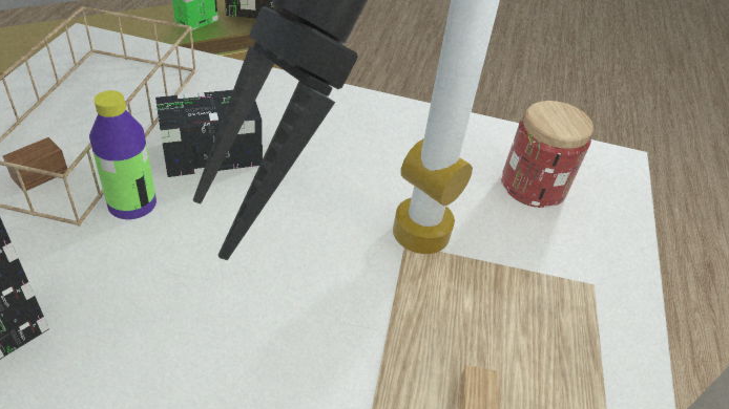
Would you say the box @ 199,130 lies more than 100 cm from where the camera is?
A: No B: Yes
A
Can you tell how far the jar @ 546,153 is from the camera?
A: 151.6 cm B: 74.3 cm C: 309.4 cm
B
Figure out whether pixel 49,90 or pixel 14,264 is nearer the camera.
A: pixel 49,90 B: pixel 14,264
B
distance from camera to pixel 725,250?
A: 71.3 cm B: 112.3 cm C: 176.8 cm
C
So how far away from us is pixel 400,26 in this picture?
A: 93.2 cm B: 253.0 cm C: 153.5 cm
B
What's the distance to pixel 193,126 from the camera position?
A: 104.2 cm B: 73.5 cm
B
